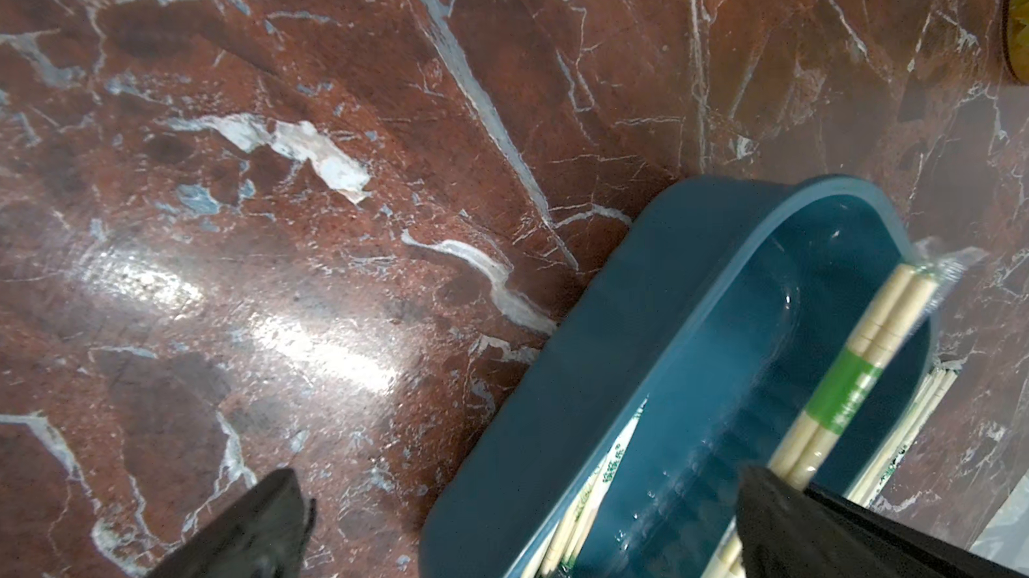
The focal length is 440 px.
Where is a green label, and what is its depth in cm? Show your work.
Position in the image: (852, 375)
Opposite edges: (820, 424), (862, 359)
Apparent size = √((862 − 820)² + (424 − 359)²) = 77 px
True size ≈ 2.3 cm
Distance from the camera = focal length × true size / apparent size = 440 × 2.3 / 77 = 13.1 cm
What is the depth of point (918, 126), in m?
0.255
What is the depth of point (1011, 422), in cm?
48.2
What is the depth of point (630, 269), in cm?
16.9
